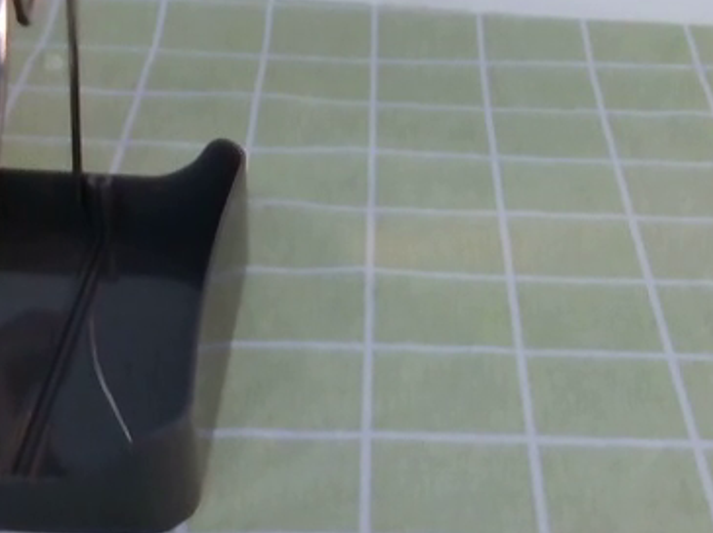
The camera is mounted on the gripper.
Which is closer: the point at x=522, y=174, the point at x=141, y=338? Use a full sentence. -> In this photo, of the point at x=522, y=174 and the point at x=141, y=338, the one closer to the camera is the point at x=141, y=338.
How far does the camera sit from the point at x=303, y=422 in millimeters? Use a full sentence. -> The point at x=303, y=422 is at a depth of 363 millimeters.
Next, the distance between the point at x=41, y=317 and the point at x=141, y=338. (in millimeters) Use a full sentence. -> The vector from the point at x=41, y=317 to the point at x=141, y=338 has a length of 34 millimeters.
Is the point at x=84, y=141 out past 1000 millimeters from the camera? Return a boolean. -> false
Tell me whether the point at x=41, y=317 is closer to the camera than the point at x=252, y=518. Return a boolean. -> false
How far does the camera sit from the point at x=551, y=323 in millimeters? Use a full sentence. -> Along the camera's viewing axis, the point at x=551, y=323 is 408 millimeters out.
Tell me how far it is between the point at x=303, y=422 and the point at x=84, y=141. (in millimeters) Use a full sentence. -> The estimated distance from the point at x=84, y=141 to the point at x=303, y=422 is 175 millimeters.
